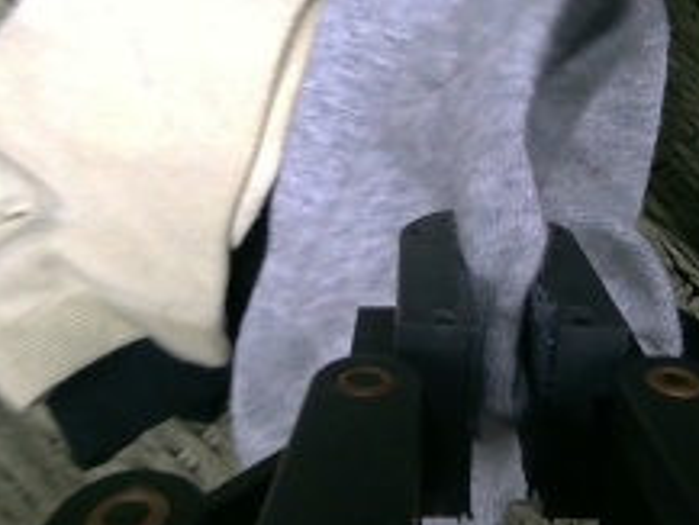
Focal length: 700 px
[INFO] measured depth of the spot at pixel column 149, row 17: 15 centimetres
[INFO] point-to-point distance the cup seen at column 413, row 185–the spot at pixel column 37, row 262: Can't see any cup
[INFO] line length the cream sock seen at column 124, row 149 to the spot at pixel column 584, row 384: 11 centimetres
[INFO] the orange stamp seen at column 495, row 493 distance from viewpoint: Not in frame
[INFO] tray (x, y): Can't see any tray
